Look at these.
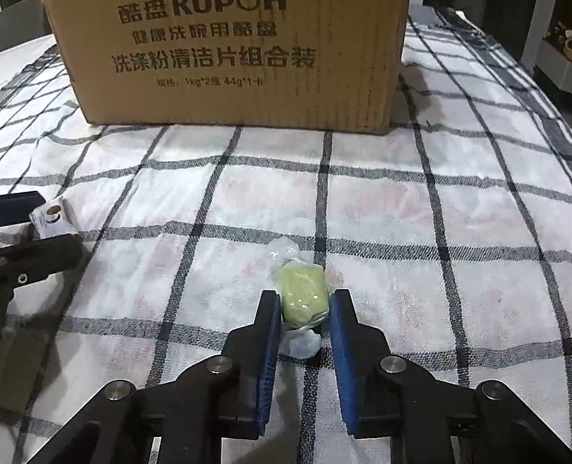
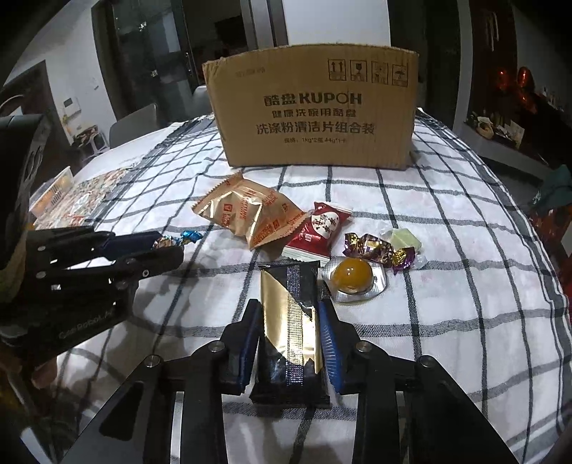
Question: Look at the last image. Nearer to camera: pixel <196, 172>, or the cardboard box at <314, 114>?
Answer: the cardboard box at <314, 114>

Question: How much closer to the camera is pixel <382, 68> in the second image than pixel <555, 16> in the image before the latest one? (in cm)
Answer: 120.1 cm

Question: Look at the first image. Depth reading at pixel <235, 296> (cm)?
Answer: about 14.4 cm

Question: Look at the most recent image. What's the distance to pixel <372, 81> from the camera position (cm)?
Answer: about 16.3 cm

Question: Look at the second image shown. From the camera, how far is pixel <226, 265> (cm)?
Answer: about 17.5 cm

